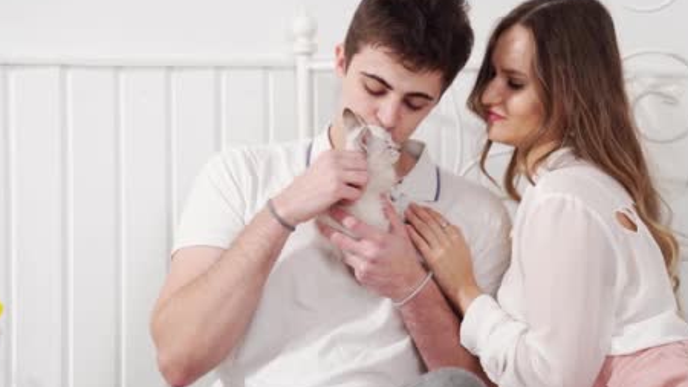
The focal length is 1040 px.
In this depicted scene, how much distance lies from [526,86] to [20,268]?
3.07ft

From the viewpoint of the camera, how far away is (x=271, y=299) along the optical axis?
58.2 inches

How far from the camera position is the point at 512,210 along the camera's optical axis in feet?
7.11

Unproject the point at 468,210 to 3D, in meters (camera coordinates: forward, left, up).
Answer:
(1.59, -0.19, -0.03)

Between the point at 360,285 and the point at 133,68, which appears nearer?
the point at 360,285

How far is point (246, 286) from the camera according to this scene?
1.38 m

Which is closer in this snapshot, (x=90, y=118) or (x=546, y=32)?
(x=546, y=32)

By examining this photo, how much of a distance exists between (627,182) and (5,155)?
3.45 ft

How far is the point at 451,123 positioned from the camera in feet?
6.88

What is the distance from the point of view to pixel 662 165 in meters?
2.25

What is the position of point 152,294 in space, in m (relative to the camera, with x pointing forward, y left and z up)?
(1.92, 0.35, -0.18)

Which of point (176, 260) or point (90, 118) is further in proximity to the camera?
point (90, 118)

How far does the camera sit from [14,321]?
6.06 feet

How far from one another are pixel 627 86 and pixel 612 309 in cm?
86

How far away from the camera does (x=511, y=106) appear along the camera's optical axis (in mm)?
1514

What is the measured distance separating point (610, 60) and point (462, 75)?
0.58m

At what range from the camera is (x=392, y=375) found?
1467 mm

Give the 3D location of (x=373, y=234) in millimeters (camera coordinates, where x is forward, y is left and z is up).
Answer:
(1413, -41, -56)

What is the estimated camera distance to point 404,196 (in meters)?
1.54

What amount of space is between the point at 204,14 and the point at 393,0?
2.13 feet

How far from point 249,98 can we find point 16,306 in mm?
561
